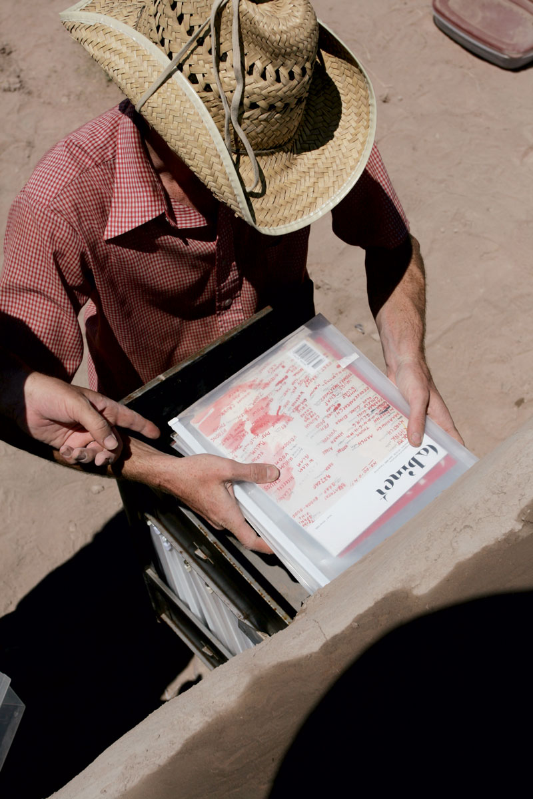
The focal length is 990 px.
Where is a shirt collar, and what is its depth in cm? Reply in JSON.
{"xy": [139, 185], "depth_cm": 103.9}
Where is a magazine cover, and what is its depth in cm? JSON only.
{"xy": [323, 449], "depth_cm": 101.0}
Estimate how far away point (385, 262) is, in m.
1.268
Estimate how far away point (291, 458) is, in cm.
100.4
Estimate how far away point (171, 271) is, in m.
1.106
